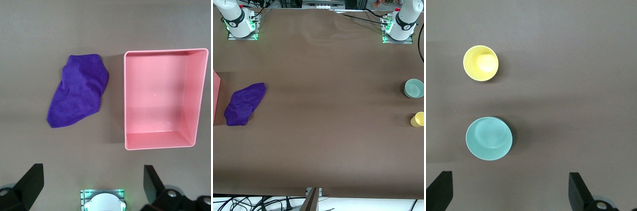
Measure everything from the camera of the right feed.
The width of the bowl at (489, 138) is 12 centimeters.
